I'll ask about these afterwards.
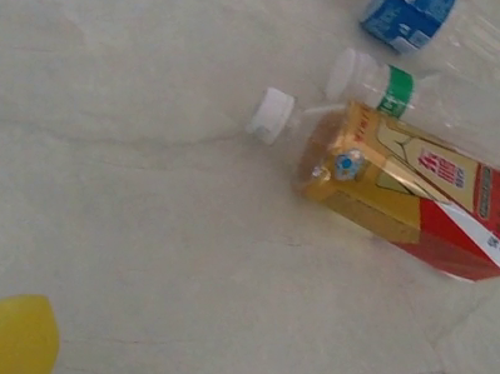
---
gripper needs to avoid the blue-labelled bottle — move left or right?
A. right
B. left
B.

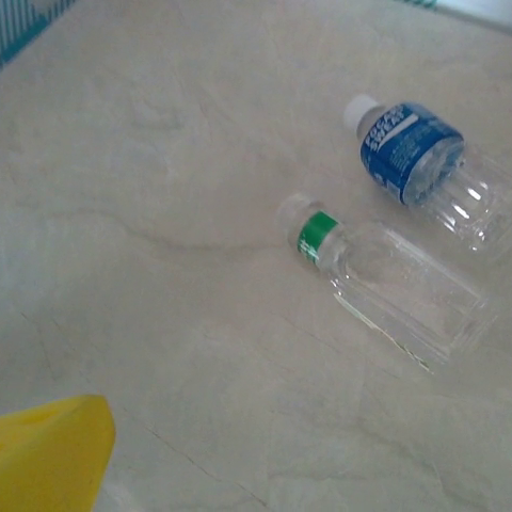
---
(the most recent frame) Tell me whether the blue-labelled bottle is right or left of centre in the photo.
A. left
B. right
B.

